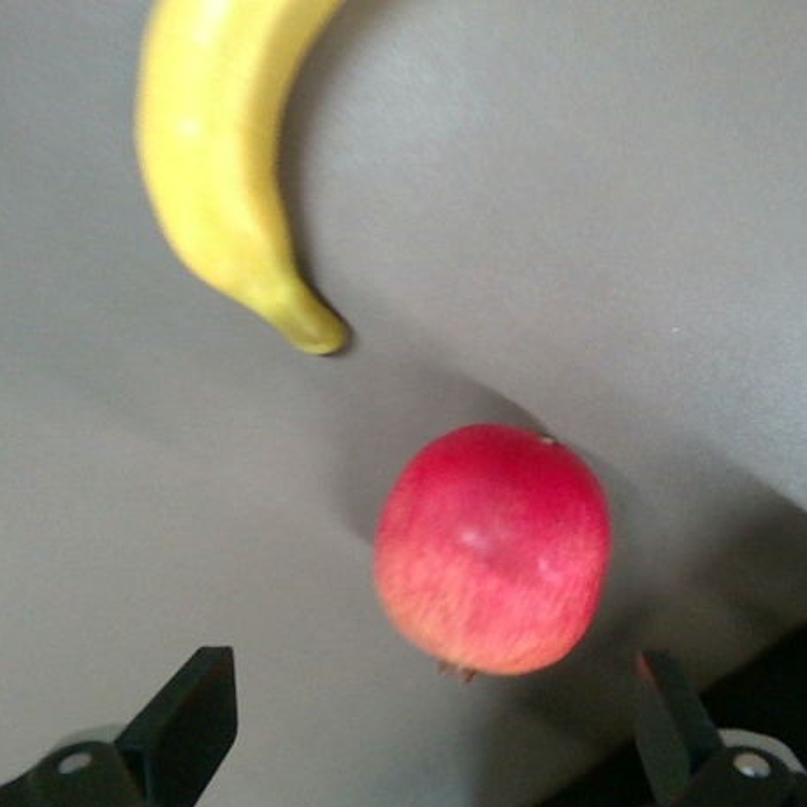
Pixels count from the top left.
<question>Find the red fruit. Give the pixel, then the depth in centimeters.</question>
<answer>x=493, y=549, 18.8 centimetres</answer>
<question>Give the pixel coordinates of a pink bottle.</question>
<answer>Not in view.</answer>
